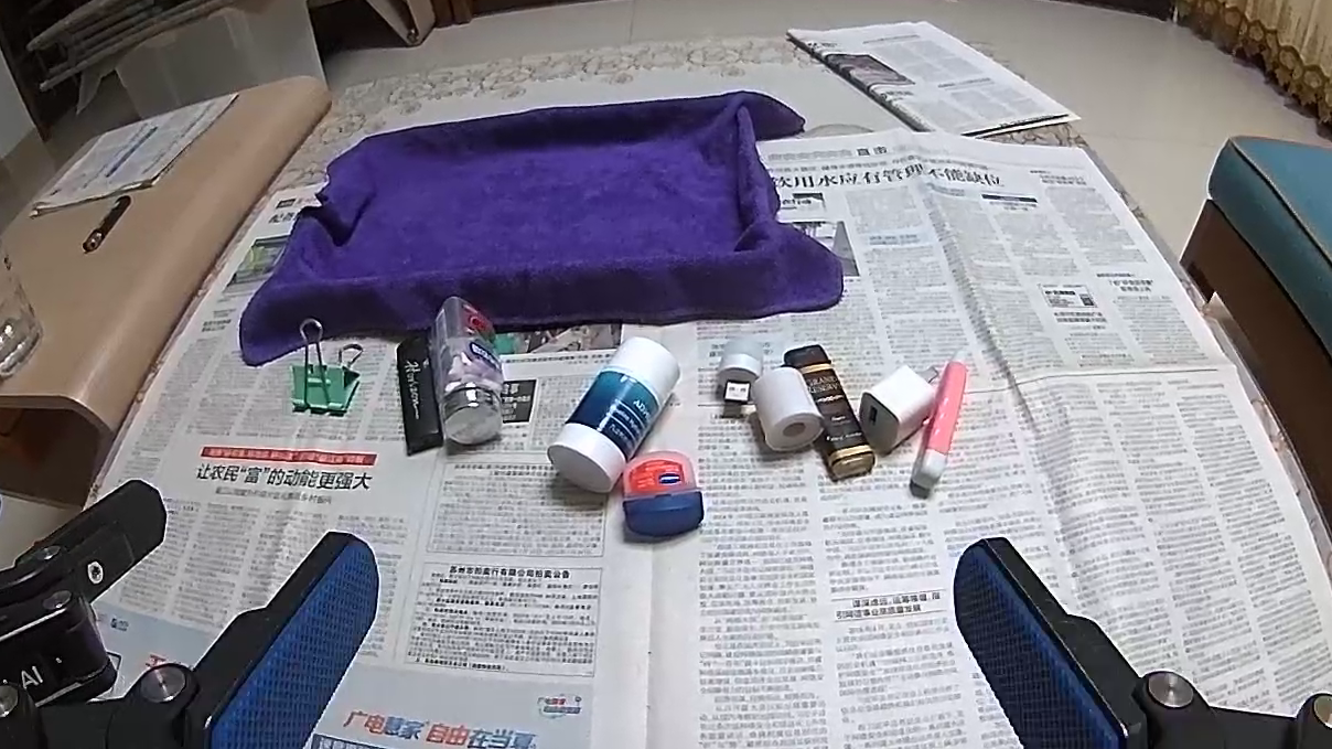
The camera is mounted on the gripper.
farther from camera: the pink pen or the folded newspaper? The folded newspaper.
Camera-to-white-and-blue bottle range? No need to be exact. Roughly 12 inches from the viewpoint.
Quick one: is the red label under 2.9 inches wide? yes
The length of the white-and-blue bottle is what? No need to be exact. It measures roughly 3 inches.
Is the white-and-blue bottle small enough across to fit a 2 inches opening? yes
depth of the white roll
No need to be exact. It's about 12 inches away.
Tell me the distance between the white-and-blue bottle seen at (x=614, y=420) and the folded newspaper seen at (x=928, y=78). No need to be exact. About 20 inches.
